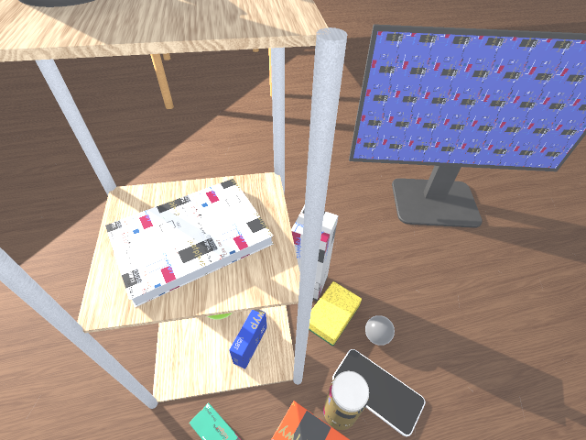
Of the sponge at (333, 313) and the spot at (151, 314), the more distant from the viewpoint is the sponge at (333, 313).
From the spot at (457, 296) to the ball at (379, 330) it is 23.4 cm.
The straight-line distance between the sponge at (333, 313) and the spot at (369, 195) is 39.6 cm.
Comparing the spot at (457, 296) and the jar at (345, 400), the more distant object is the spot at (457, 296).
